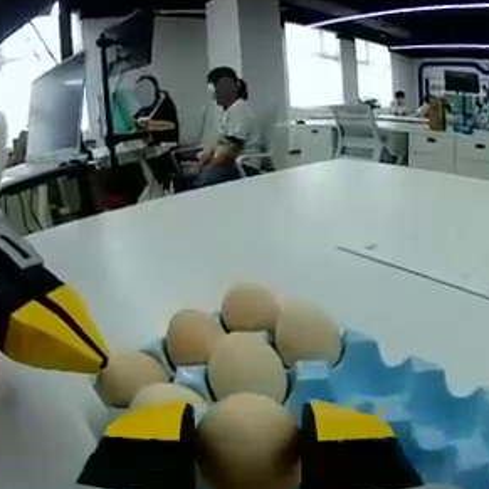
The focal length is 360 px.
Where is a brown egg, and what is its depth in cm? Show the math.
Location: (194, 335)
Edge pixels: (174, 364), (206, 312)
Size in the image = √((206 - 174)² + (364 - 312)²) = 61 px
Actual size ≈ 3.8 cm
Distance = focal length × actual size / size in the image = 360 × 3.8 / 61 = 22.4 cm
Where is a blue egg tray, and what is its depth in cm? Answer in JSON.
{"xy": [466, 441], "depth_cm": 11.9}
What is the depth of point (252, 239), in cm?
47.9
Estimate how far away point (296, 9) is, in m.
4.373
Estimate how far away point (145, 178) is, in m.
2.144
